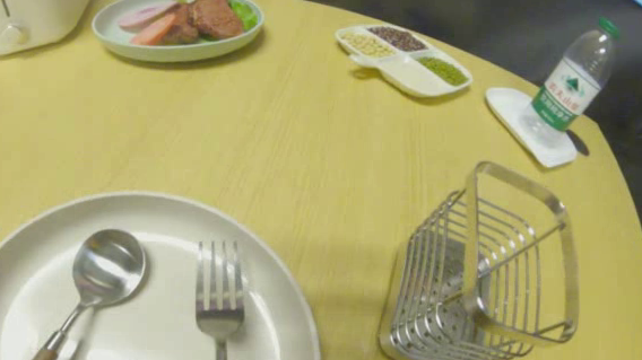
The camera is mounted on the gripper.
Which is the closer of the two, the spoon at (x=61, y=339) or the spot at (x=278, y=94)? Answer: The spoon at (x=61, y=339).
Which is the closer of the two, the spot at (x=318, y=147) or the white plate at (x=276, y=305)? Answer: The white plate at (x=276, y=305).
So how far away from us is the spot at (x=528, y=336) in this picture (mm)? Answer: It's about 143 mm away.
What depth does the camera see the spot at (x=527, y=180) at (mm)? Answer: The camera is 195 mm from the spot at (x=527, y=180).
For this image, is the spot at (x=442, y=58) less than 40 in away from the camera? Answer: yes
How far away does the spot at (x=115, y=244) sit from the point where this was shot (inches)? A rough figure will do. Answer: Maybe 8 in.
